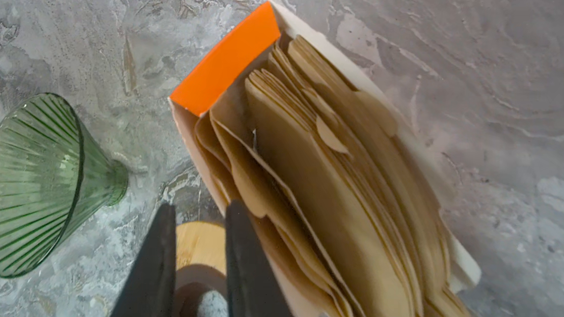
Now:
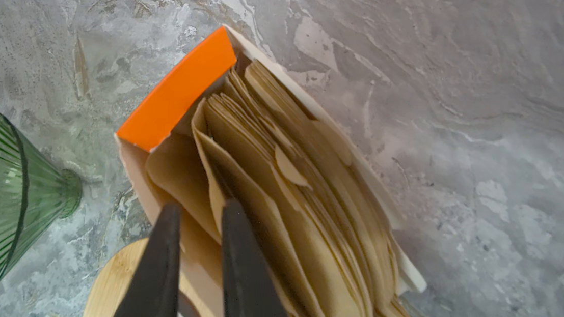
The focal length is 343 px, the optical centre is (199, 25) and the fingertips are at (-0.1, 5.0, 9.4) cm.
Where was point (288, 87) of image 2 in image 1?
[330, 60]
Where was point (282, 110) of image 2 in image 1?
[324, 82]
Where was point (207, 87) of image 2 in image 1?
[252, 60]
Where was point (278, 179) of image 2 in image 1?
[318, 150]
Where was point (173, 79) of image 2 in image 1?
[222, 48]
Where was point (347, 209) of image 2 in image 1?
[392, 184]
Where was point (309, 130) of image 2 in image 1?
[352, 101]
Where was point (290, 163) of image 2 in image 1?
[331, 132]
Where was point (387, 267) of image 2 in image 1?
[437, 251]
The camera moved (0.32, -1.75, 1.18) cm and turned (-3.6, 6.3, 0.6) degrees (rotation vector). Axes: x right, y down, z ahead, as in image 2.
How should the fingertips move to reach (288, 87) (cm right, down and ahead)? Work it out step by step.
In image 1: (330, 60)
Lens distortion: small
Without the rotation = (330, 60) rotated by (3.6, -6.3, -0.6) degrees = (288, 36)
Parallax in y = 36 - 87 = -51 px
Pixels from centre = 36 - 25 = 11 px
Depth = (focal length × move down - pixels from centre × move ahead) / parallax = (343 × (-1.75) - 11 × 1.18) / (-51) = (-600.25 - 12.98) / (-51) = -613.23 / (-51) = 12.0 cm
Right of the camera ≈ 3.1 cm
Down from the camera ≈ 2.0 cm
From the fingertips = (right, down, depth) - fingertips = (3.1, 2.0, 12.0) - (-0.1, 5.0, 9.4) = (3.2, -3.0, 2.6) cm
Between the fingers? no
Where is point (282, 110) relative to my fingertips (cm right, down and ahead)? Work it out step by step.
In image 1: (324, 82)
Lens distortion: small
Without the rotation = (324, 82) rotated by (3.6, -6.3, -0.6) degrees = (282, 57)
Parallax in y = 57 - 110 = -53 px
Pixels from centre = 57 - 25 = 32 px
Depth = (focal length × move down - pixels from centre × move ahead) / parallax = (343 × (-1.75) - 32 × 1.18) / (-53) = (-600.25 - 37.76) / (-53) = -638.01 / (-53) = 12.0 cm
Right of the camera ≈ 2.9 cm
Down from the camera ≈ 2.8 cm
From the fingertips = (right, down, depth) - fingertips = (2.9, 2.8, 12.0) - (-0.1, 5.0, 9.4) = (3.0, -2.2, 2.6) cm
Between the fingers? no
